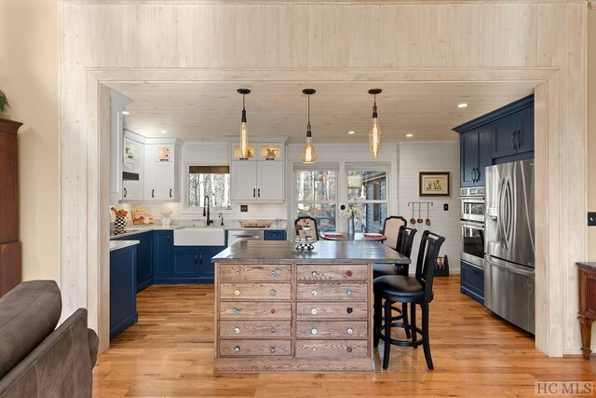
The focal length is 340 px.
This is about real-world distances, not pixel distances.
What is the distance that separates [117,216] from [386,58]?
4.38 m

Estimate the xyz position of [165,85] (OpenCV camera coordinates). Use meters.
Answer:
(-1.15, -0.98, 2.98)

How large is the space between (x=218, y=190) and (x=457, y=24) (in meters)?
4.66

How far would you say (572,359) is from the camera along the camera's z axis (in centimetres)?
280

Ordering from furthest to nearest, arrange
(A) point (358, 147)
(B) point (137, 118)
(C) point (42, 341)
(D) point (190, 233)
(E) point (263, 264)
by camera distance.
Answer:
(A) point (358, 147) → (D) point (190, 233) → (B) point (137, 118) → (E) point (263, 264) → (C) point (42, 341)

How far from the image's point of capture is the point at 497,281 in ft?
12.4

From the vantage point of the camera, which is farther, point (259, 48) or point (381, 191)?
point (381, 191)

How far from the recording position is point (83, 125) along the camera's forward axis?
290 centimetres

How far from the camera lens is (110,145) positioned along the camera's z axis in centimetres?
316

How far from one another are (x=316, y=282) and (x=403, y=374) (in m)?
0.95

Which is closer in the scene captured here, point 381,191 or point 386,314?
point 386,314

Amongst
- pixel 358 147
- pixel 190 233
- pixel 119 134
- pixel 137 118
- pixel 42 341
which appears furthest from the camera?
pixel 358 147

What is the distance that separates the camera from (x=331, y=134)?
564 centimetres

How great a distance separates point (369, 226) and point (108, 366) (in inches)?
197

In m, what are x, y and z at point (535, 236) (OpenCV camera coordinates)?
(2.14, 0.34, 3.12)

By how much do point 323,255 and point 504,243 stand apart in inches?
86.9

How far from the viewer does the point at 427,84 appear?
298 centimetres

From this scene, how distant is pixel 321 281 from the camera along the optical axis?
259cm

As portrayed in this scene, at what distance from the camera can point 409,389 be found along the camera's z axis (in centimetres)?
238

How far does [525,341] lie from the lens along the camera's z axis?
10.5ft

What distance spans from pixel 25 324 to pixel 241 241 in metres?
2.36

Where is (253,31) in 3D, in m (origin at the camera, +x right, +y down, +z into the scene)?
(-0.37, -1.41, 2.89)

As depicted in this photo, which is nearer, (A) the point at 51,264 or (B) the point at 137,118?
(A) the point at 51,264
